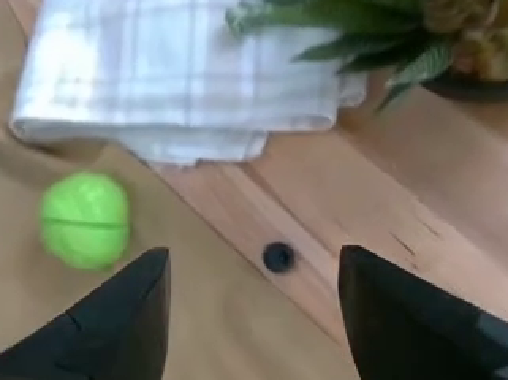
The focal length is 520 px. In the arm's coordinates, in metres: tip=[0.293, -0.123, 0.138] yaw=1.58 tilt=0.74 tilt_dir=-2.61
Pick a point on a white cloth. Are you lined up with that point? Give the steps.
White cloth: at (141, 78)
Spot straight below the gripper: (366, 297)
Gap right in the image ≈ -0.110 m
Gap up in the image ≈ 0.120 m
Image right, in the arm's axes = (cos(yaw), sin(yaw)) = (cos(1.58), sin(1.58)) = (-0.009, 1.000)
Image up, in the arm's axes = (-sin(yaw), cos(yaw)) = (-1.000, -0.009)
Move = gap right × image right + gap up × image up = -0.110 × (-0.009, 1.000) + 0.120 × (-1.000, -0.009) = (-0.119, -0.111) m
Goal = tip + move = (0.293, -0.123) + (-0.119, -0.111) = (0.174, -0.234) m
Distance to move = √((-0.119)² + (-0.111)²) = 0.163 m
Lined up (within 0.02 m)? 0.163 ≥ 0.02, so no
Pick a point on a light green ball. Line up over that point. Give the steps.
Light green ball: at (84, 203)
Spot straight below the gripper: (366, 297)
Gap right in the image ≈ -0.134 m
Gap up in the image ≈ 0.048 m
Image right, in the arm's axes = (cos(yaw), sin(yaw)) = (cos(1.58), sin(1.58)) = (-0.009, 1.000)
Image up, in the arm's axes = (-sin(yaw), cos(yaw)) = (-1.000, -0.009)
Move = gap right × image right + gap up × image up = -0.134 × (-0.009, 1.000) + 0.048 × (-1.000, -0.009) = (-0.047, -0.134) m
Goal = tip + move = (0.293, -0.123) + (-0.047, -0.134) = (0.246, -0.257) m
Distance to move = √((-0.047)² + (-0.134)²) = 0.142 m
Lined up to begin with (within 0.02 m)? 0.142 ≥ 0.02, so no
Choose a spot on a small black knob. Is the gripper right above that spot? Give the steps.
Small black knob: at (277, 255)
Spot straight below the gripper: (366, 297)
Gap right in the image ≈ -0.040 m
Gap up in the image ≈ 0.020 m
Image right, in the arm's axes = (cos(yaw), sin(yaw)) = (cos(1.58), sin(1.58)) = (-0.009, 1.000)
Image up, in the arm's axes = (-sin(yaw), cos(yaw)) = (-1.000, -0.009)
Move = gap right × image right + gap up × image up = -0.040 × (-0.009, 1.000) + 0.020 × (-1.000, -0.009) = (-0.020, -0.040) m
Goal = tip + move = (0.293, -0.123) + (-0.020, -0.040) = (0.273, -0.163) m
Distance to move = √((-0.020)² + (-0.040)²) = 0.045 m
Lined up (within 0.02 m)? 0.045 ≥ 0.02, so no
